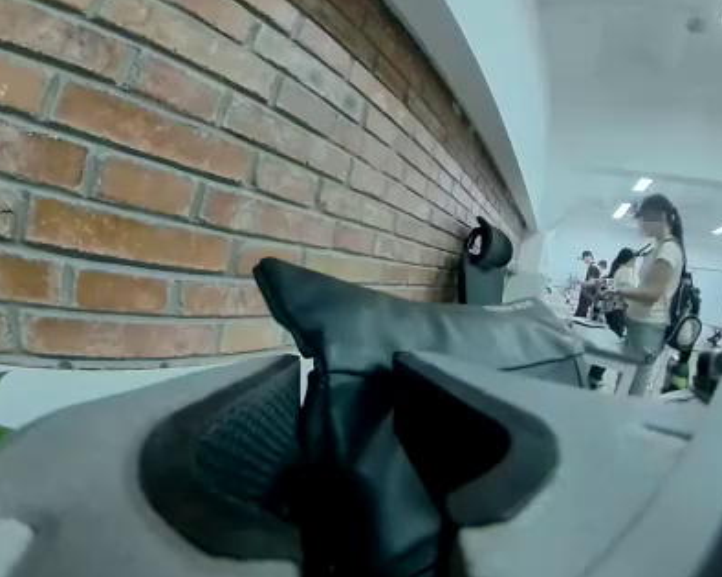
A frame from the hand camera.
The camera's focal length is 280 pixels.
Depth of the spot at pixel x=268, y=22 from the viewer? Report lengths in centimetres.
27.3 cm

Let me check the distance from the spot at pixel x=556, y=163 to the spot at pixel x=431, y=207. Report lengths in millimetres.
2285 mm

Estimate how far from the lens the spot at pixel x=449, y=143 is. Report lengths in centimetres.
75.4 cm

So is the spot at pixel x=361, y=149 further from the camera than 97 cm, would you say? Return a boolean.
false

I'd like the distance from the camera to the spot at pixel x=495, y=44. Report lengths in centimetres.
53.1 cm

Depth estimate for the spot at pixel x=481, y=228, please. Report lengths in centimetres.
97.0 cm

